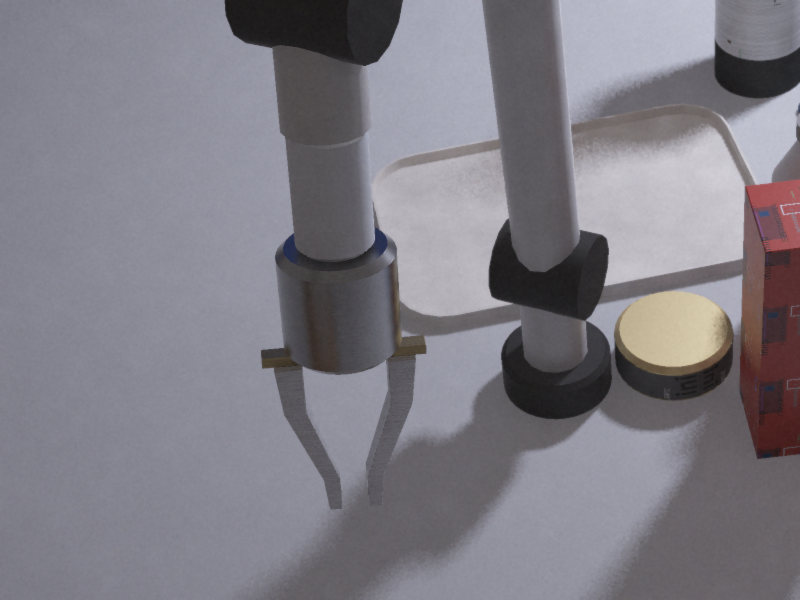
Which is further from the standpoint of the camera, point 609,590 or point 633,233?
point 633,233

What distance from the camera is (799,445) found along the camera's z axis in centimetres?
121.4

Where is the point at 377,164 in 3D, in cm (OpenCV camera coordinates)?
(-1.9, -11.5, 150.2)

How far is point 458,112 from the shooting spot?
1541 millimetres

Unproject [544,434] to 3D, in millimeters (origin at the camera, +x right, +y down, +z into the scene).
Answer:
(103, 96, 1261)

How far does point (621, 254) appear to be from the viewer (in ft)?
4.537

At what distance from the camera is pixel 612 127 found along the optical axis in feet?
4.912

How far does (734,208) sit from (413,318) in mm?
274

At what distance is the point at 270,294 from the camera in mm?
1400

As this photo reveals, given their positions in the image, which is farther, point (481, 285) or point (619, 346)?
point (481, 285)

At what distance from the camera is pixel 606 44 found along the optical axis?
1.588 meters

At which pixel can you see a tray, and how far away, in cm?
(625, 195), 143.3 cm

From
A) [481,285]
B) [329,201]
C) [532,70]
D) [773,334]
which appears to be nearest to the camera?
[329,201]

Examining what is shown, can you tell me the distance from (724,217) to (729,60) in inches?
6.66

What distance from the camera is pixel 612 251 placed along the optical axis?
138.7 centimetres

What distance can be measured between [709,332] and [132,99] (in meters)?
0.614

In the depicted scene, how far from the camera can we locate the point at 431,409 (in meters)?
1.291

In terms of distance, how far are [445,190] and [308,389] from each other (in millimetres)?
237
